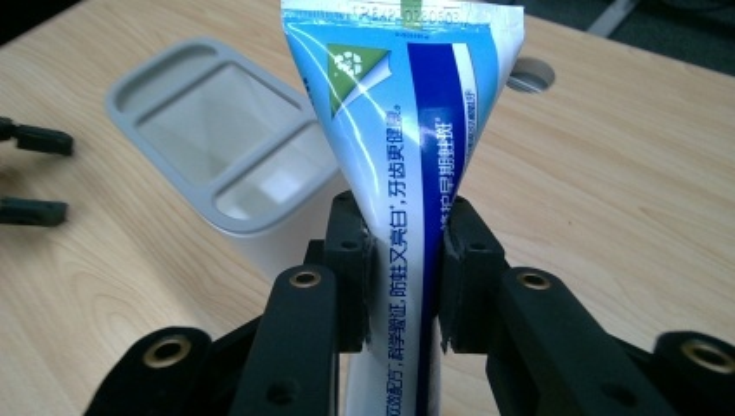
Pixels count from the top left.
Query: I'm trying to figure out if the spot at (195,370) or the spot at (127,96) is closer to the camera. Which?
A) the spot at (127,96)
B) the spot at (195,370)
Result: B)
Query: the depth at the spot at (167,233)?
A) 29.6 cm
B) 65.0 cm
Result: A)
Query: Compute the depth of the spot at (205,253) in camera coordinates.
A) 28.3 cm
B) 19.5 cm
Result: A)
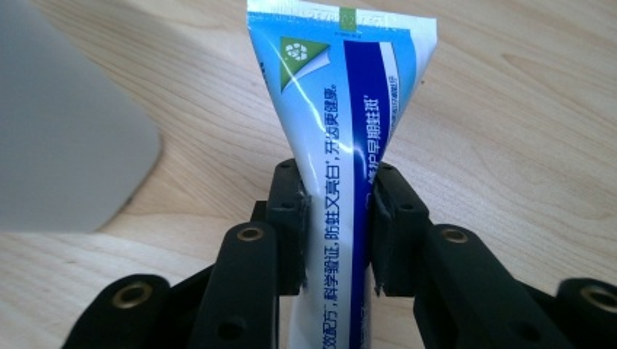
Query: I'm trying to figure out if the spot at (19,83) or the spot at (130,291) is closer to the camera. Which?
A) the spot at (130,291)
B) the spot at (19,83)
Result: A)
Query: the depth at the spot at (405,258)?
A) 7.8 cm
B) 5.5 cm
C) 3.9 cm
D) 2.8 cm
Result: A)
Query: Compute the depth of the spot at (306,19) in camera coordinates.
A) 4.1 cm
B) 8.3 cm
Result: B)
